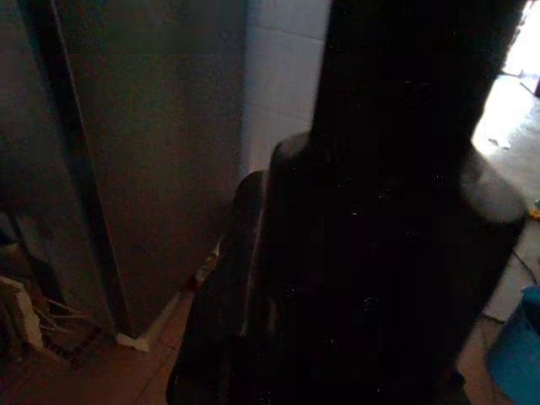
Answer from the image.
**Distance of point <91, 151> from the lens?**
About 547mm from the camera.

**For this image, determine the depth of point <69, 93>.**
486mm, roughly.

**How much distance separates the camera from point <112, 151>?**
I'd estimate 588mm.

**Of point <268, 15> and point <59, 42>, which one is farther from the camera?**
Farther: point <268, 15>

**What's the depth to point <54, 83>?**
Point <54, 83> sits about 480mm away.

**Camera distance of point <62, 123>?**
Close to 516mm.

